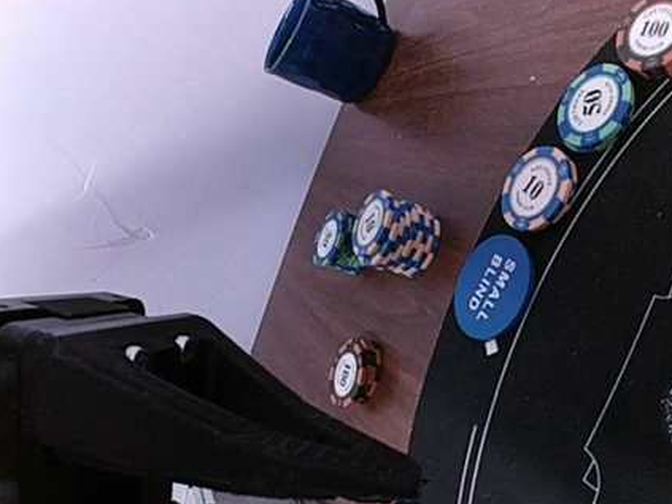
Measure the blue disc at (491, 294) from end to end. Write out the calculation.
Physical size ~ 4.7 cm
Edge pixels: (477, 339), (511, 238)
Size in the image = sqrt((511 - 477)**2 + (339 - 238)**2) = 107 px
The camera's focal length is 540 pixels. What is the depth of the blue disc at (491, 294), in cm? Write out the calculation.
Distance = focal length * physical size / size in the image = 540 * 4.7 / 107 = 23.7 cm
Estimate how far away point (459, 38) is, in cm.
33.0
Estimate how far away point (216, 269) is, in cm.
55.8
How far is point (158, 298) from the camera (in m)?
0.550
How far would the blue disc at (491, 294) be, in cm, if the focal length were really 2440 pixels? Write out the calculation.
Distance = focal length * physical size / size in the image = 2440 * 4.7 / 107 = 107.2 cm
